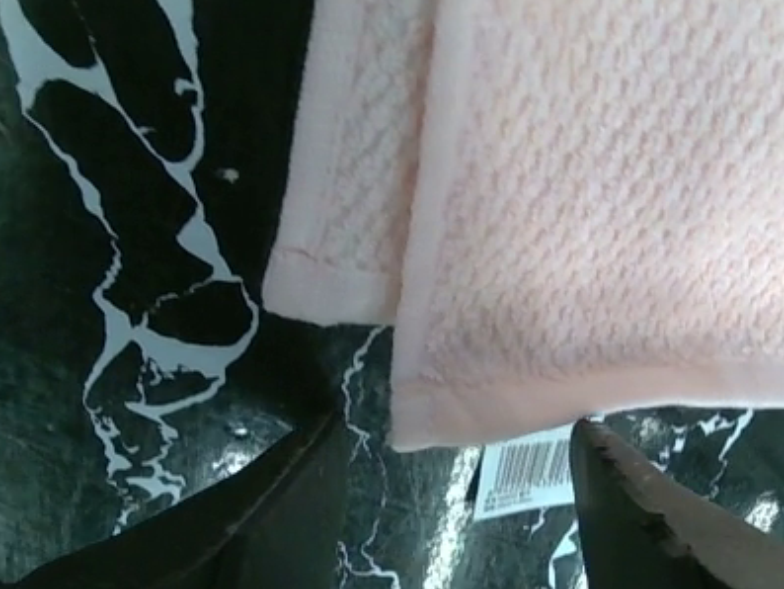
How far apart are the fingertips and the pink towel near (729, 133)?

77mm.

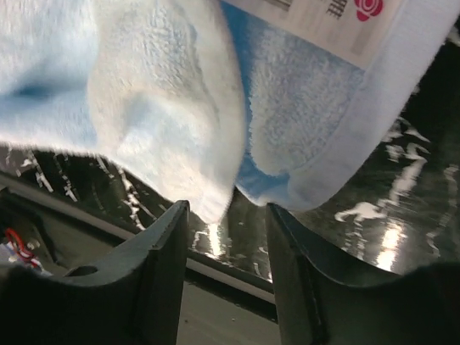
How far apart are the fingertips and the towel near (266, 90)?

56mm.

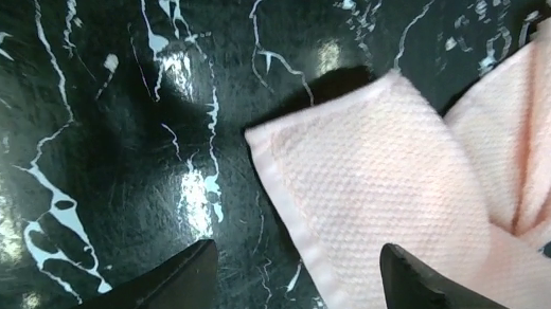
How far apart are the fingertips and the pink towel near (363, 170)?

93mm.

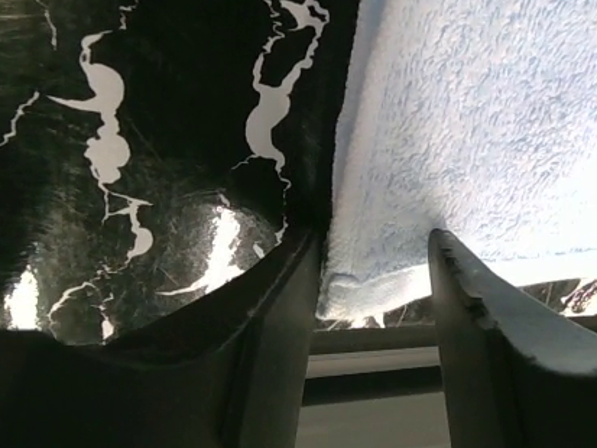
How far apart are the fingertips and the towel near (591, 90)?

69mm.

